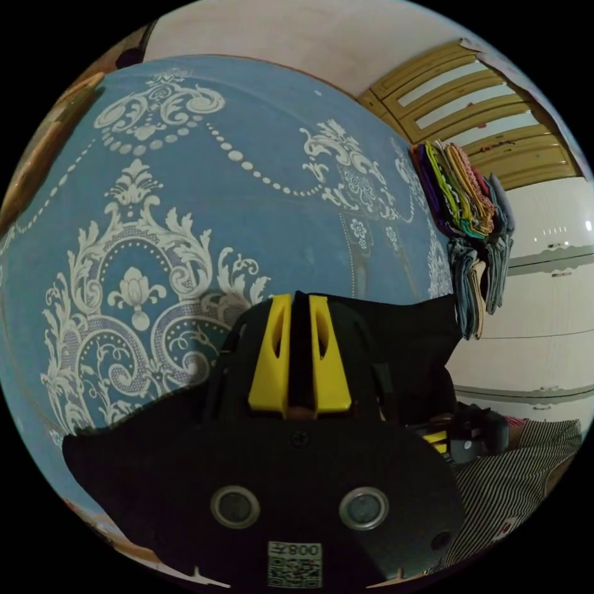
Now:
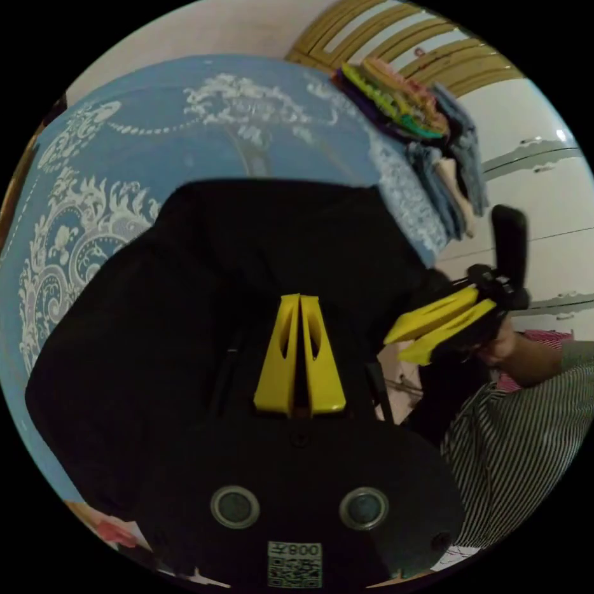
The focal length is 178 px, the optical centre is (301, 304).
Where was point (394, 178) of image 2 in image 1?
[437, 283]
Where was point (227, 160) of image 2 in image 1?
[341, 267]
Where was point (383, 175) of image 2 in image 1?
[432, 283]
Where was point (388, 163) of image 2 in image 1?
[437, 266]
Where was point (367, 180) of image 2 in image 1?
[423, 294]
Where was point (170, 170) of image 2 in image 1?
[292, 262]
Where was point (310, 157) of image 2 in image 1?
[393, 270]
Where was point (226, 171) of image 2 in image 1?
[339, 281]
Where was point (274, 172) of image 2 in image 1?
[370, 288]
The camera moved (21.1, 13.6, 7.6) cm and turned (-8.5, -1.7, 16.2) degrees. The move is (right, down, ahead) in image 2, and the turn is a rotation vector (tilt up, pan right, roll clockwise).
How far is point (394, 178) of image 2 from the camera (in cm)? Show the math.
Same point in image 1: (437, 283)
Lens distortion: too large to triangulate
Depth by eye ≈ 55.0 cm
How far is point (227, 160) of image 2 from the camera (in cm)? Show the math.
Same point in image 1: (341, 267)
Lens distortion: too large to triangulate
Depth by eye ≈ 27.0 cm
